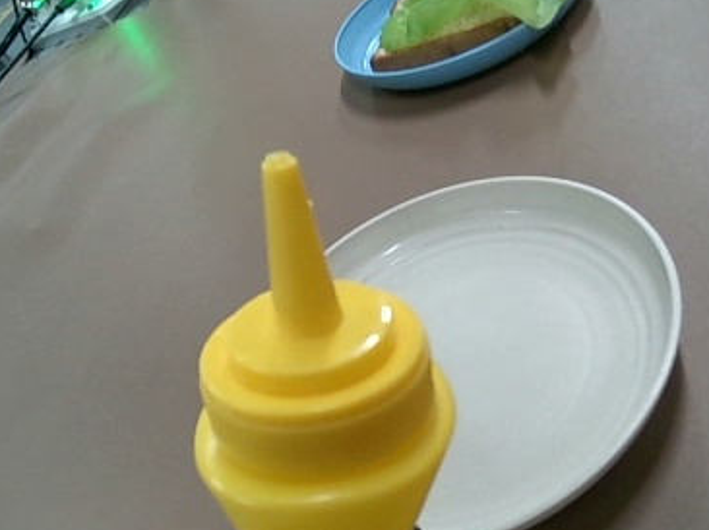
The estimated distance from point (14, 155) to the beige-white plate near (554, 337) is sixty-nine centimetres.
Between the bottle near (324, 451) and point (72, 180), the lens is nearest to the bottle near (324, 451).
The camera sees the blue plate near (456, 70) at a depth of fifty centimetres.
The camera depth at the beige-white plate near (554, 337) is thirty-one centimetres.
